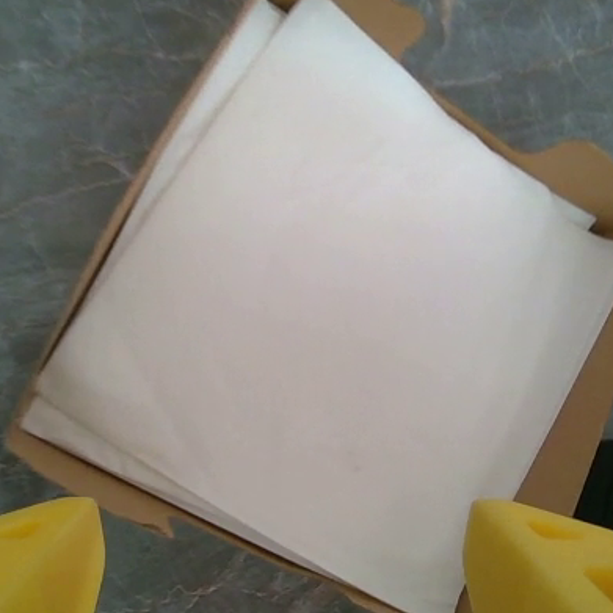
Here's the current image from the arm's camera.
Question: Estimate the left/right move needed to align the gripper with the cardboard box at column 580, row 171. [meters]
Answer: 0.135 meters right or so.

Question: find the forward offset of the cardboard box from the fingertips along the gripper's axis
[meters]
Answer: The cardboard box: 0.209 meters.

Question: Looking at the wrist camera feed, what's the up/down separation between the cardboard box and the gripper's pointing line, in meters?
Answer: Approximately 0.002 meters up.

